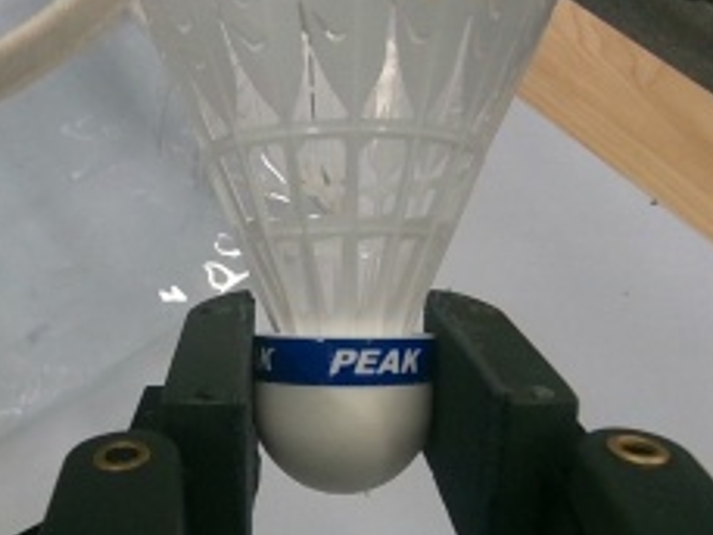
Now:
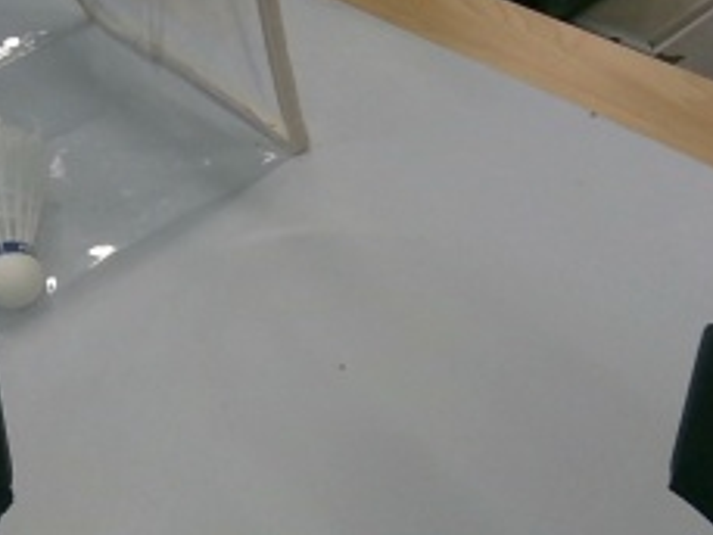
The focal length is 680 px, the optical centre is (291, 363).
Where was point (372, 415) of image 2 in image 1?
out of view
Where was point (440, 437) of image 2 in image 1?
out of view
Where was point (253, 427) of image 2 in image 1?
out of view
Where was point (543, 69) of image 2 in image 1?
[610, 113]
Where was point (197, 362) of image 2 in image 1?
hidden
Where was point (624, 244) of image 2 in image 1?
[659, 373]
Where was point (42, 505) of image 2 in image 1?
out of view
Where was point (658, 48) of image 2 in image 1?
out of view
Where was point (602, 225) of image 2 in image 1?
[641, 348]
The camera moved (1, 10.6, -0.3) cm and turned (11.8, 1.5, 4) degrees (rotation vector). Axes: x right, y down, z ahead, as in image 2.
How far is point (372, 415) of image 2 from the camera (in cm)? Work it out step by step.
In image 1: out of view, so can't triangulate
Estimated depth ≈ 25.6 cm
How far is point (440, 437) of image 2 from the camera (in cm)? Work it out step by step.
In image 1: out of view, so can't triangulate
Estimated depth ≈ 24.8 cm
